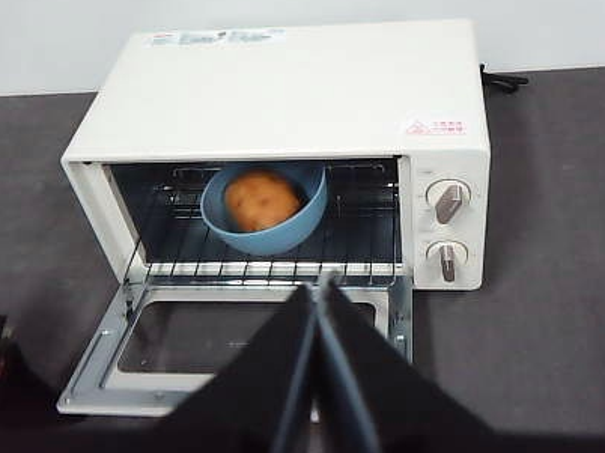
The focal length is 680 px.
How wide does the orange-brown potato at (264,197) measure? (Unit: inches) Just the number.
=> 2.5
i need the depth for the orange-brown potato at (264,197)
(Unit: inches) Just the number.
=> 23.7
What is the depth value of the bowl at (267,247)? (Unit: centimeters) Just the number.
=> 62.4
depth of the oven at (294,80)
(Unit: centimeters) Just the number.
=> 62.2
